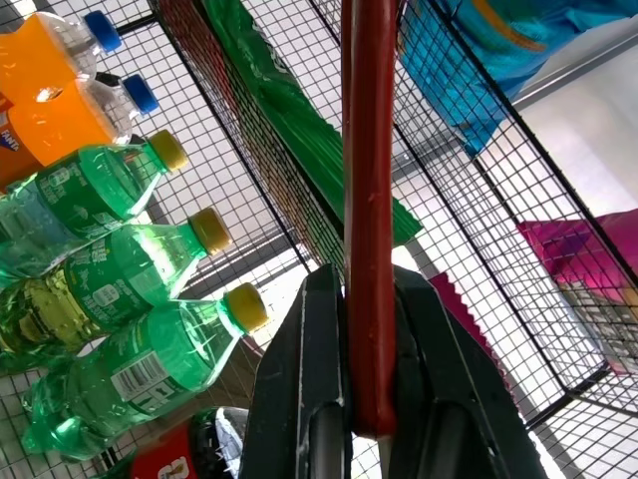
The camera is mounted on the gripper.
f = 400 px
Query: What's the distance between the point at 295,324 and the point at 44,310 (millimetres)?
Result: Straight line: 260 mm.
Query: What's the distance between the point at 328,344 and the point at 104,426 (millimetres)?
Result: Straight line: 246 mm.
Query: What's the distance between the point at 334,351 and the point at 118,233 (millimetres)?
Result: Straight line: 255 mm.
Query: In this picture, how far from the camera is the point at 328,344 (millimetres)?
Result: It's roughly 67 mm from the lens.
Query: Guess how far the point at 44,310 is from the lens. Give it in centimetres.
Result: I'd say 26.0 cm.
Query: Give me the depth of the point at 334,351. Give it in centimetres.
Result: 6.6 cm or so.
